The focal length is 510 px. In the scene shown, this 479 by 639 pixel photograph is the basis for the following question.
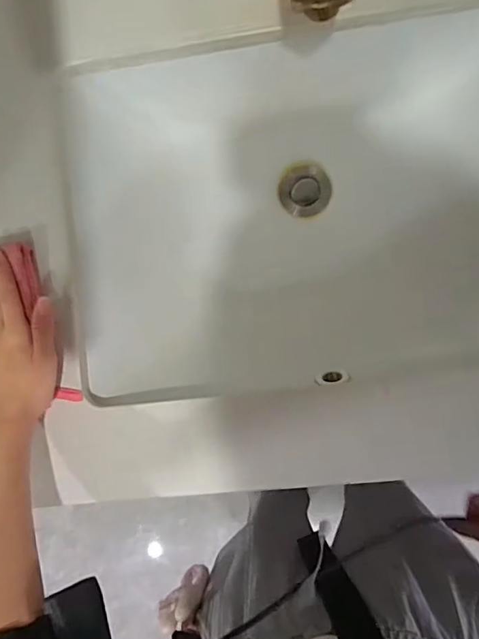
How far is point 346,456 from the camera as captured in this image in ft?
1.754

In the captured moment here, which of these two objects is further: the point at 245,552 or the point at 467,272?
the point at 245,552

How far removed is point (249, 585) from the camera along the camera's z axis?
0.502 metres

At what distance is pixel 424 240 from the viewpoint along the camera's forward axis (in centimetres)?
53.3

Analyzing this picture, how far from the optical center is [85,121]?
1.695 feet

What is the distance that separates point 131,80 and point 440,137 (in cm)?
31.3

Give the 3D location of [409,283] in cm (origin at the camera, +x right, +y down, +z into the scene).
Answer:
(17.7, -3.6, 53.9)

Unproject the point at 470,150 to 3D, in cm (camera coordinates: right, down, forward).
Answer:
(22.2, -16.1, 50.9)

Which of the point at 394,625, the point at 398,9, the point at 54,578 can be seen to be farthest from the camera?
the point at 54,578

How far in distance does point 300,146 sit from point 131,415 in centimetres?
35.0

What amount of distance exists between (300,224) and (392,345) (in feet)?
0.565

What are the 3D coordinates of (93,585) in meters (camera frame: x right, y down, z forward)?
(-0.100, 0.182, 0.333)

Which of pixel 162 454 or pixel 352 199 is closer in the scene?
pixel 162 454

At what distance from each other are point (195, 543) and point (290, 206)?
3.061 ft

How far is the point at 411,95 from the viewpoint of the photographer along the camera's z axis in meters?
0.538

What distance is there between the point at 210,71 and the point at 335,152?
0.157 metres

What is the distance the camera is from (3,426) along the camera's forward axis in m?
0.389

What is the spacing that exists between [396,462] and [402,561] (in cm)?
9.6

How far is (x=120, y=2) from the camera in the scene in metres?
0.474

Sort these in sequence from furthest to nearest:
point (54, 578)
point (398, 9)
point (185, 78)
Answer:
point (54, 578), point (185, 78), point (398, 9)

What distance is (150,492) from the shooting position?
0.429 meters

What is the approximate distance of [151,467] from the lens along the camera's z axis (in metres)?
0.431
